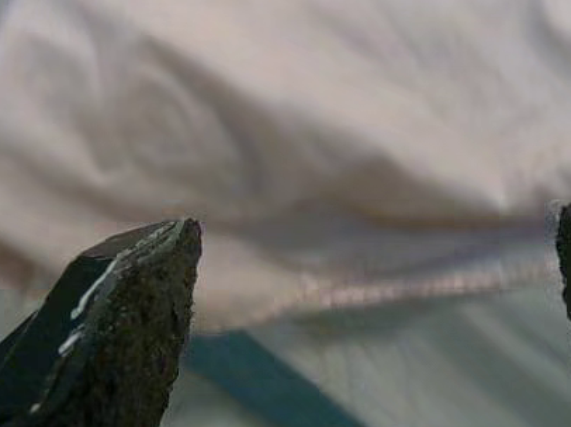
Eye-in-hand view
Operator: which is nearer, the pillow at (349, 93) or pixel (364, 311)
Robot: the pillow at (349, 93)
Operator: Estimate the distance from the camera to pixel (187, 145).
Robot: 24 centimeters
Operator: depth from camera for pixel (208, 208)
Robot: 27 centimeters
Operator: Depth check: which is nearer the camera, pixel (6, 343) or pixel (550, 122)?
Robot: pixel (6, 343)
Operator: Relative to the camera, is pixel (265, 253) nearer than pixel (549, 83)?
Robot: nope
Operator: I need the actual distance from pixel (265, 253) to the pillow at (349, 93), not the on-screen one.
Robot: 11 centimeters
